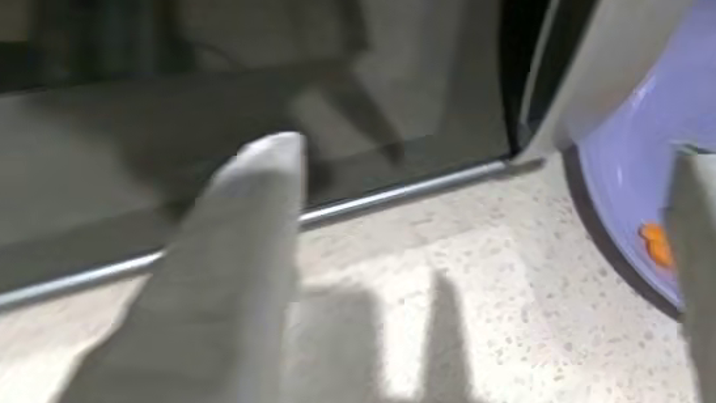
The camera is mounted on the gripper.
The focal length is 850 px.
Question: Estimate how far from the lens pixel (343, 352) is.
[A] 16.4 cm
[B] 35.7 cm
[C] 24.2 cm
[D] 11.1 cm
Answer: [B] 35.7 cm

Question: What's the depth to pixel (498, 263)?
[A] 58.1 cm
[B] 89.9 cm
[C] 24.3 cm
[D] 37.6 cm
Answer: [D] 37.6 cm

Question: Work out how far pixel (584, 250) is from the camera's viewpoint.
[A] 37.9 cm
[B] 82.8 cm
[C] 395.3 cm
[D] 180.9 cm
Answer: [A] 37.9 cm

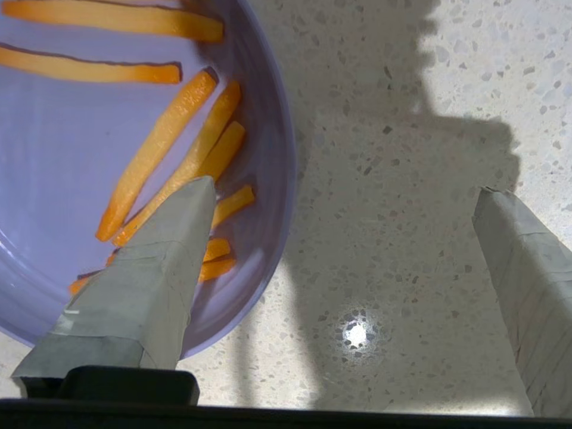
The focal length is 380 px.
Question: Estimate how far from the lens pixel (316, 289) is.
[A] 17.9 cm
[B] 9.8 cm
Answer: [A] 17.9 cm

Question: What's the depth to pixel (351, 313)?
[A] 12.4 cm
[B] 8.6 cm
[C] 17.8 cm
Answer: [C] 17.8 cm

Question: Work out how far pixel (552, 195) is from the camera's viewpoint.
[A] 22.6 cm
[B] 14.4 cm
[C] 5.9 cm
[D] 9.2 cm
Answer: [B] 14.4 cm

